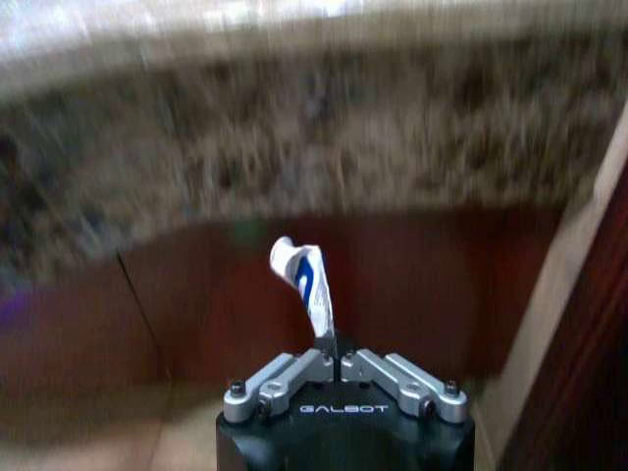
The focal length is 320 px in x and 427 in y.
In this picture, how far from the camera is the surface at (543, 51)?
Roughly 353 millimetres
does the surface at (567, 131) sit further than 170 millimetres away from the lens
(Y/N)
Y
Quick one: depth of the surface at (479, 387)?
Roughly 692 millimetres
Please tell me the depth of the surface at (440, 360) as seen from the camera.
Roughly 622 millimetres
How far are the surface at (528, 38) and the surface at (440, 360) from each other?
Roughly 438 millimetres
Work out how far the surface at (540, 31) is from the camera's viewpoint.
Roughly 343 millimetres
Using depth, how far is the surface at (485, 95) from the surface at (540, 31)?
Roughly 68 millimetres
How far does the surface at (543, 51) sit from the surface at (479, 387)?
Roughly 532 millimetres
